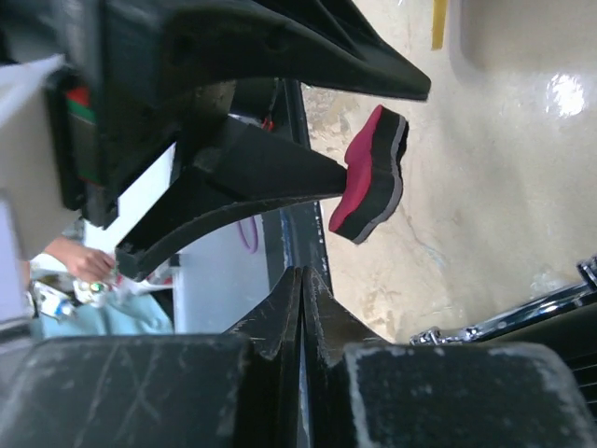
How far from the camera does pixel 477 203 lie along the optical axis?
0.718 feet

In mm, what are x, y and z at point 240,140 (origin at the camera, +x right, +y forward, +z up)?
(-33, 181, 44)

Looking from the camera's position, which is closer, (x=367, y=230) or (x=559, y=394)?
(x=559, y=394)

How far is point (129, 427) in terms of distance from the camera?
2.9 centimetres

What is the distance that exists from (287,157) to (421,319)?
0.149 metres

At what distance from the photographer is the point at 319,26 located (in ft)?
0.424

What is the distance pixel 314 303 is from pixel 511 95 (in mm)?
176

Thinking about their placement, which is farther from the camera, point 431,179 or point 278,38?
point 431,179

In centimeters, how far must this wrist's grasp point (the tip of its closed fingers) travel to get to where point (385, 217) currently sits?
4.4

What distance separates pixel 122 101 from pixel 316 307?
75 mm

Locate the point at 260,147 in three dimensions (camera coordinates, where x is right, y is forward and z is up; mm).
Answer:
(-23, 183, 41)

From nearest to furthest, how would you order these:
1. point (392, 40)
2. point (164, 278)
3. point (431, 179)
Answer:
1. point (431, 179)
2. point (392, 40)
3. point (164, 278)

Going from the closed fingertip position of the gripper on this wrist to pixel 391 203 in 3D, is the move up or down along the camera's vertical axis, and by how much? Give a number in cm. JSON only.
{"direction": "up", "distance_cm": 2.9}

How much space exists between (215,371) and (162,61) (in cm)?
7.0

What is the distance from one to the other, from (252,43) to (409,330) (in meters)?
0.222

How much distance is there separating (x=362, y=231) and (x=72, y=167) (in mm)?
113

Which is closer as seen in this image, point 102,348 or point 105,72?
point 102,348

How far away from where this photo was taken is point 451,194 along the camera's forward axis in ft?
0.767

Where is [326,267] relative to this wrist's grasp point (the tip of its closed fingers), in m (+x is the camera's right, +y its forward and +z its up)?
(0.020, 0.197, -0.017)

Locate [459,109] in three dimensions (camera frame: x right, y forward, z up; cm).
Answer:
(9.7, 23.0, 7.6)

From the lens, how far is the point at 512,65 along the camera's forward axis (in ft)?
0.662

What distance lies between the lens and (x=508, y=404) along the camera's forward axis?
0.101ft

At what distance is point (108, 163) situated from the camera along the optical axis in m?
0.104

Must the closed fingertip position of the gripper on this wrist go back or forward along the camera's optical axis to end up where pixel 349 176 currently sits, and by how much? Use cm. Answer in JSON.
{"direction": "forward", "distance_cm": 2.8}

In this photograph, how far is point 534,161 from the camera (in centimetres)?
19.1

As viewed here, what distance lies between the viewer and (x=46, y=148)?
96 mm

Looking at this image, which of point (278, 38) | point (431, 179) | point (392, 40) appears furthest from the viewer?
point (392, 40)
